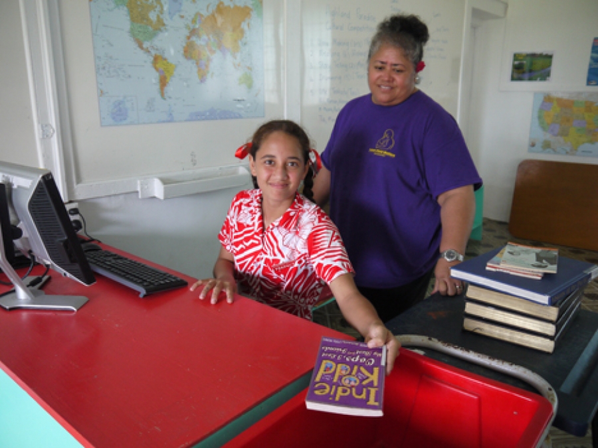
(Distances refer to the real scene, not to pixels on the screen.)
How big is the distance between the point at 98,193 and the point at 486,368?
73.1 inches

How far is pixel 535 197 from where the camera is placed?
15.9ft

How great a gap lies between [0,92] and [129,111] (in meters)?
0.55

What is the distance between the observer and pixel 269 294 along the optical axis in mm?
1498

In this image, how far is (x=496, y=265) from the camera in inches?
45.3

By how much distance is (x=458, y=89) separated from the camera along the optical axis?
472cm

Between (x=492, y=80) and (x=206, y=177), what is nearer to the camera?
(x=206, y=177)

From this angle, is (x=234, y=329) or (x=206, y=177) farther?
(x=206, y=177)

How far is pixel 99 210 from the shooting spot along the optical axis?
2.23 meters

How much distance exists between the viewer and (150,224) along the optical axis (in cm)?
247

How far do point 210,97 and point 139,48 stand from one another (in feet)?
1.53

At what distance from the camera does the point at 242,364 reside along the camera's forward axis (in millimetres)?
942

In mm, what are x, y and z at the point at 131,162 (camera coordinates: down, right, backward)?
(-305, -833, -2322)

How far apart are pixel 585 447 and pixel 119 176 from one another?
2.40 meters

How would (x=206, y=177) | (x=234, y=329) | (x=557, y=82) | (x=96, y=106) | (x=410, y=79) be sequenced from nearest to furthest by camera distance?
(x=234, y=329) → (x=410, y=79) → (x=96, y=106) → (x=206, y=177) → (x=557, y=82)

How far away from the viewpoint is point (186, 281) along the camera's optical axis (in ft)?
4.58

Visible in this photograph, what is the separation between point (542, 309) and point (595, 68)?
178 inches

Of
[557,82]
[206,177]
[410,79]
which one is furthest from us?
[557,82]

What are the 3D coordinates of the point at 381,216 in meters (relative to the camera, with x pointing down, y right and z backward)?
(-0.03, 0.30, -1.69)

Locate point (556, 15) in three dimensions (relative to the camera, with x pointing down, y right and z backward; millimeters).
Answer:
(-2103, 2595, -4695)

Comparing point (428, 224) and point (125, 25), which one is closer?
point (428, 224)

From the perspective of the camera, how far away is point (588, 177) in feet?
14.8

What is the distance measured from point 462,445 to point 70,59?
2.05 metres
